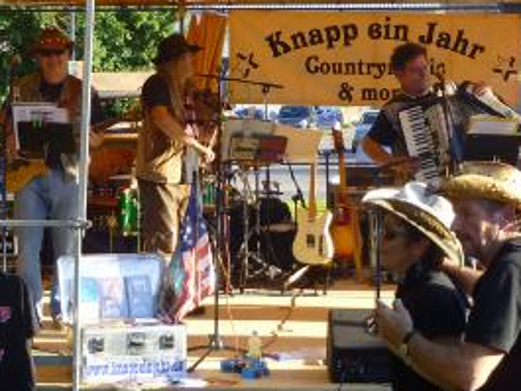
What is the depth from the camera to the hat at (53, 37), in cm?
650.0
